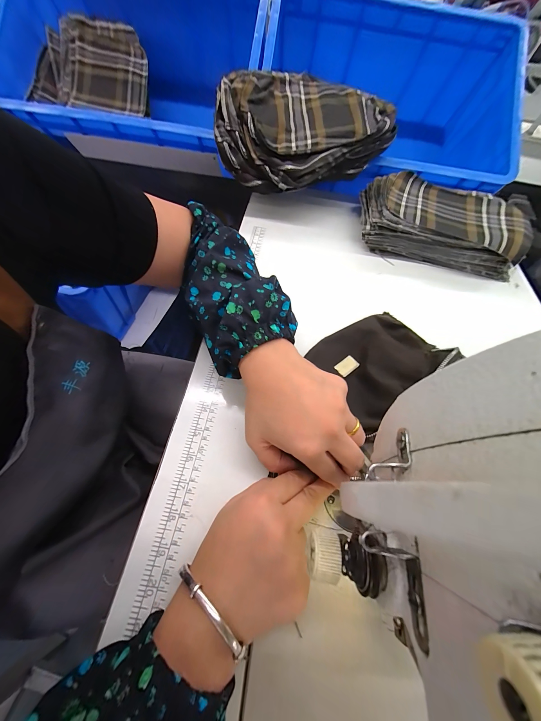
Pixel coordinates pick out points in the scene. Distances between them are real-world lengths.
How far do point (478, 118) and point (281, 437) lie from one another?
2.957ft

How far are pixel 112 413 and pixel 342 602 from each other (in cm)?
32.1

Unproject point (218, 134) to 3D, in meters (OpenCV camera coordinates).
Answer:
(-0.087, -0.375, 0.381)

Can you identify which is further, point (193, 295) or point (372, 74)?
point (372, 74)

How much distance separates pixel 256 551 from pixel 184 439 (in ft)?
0.43

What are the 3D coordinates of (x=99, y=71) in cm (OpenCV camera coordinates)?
(-36.8, -62.2, 49.5)

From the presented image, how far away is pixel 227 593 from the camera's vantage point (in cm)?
14.9

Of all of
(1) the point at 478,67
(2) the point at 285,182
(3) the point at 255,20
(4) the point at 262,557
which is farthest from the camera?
(1) the point at 478,67

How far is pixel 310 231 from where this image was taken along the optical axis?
0.45 m

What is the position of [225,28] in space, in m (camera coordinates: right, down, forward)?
(-0.094, -0.692, 0.480)

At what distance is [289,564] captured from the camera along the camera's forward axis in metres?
0.15

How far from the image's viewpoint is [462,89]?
59.0cm

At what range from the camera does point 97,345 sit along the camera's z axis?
0.897 ft

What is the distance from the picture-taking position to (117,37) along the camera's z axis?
0.50 meters

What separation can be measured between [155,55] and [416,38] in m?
0.59

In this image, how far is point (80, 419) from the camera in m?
0.27

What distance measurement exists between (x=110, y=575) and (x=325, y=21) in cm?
106.6

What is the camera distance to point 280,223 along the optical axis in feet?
1.45

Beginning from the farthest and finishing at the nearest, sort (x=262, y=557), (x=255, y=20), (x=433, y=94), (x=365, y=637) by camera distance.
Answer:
1. (x=433, y=94)
2. (x=255, y=20)
3. (x=365, y=637)
4. (x=262, y=557)

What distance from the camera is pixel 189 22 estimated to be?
1.641 ft

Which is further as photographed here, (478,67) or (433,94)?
(433,94)

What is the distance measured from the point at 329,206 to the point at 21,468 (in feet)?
2.03

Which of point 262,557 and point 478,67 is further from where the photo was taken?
point 478,67
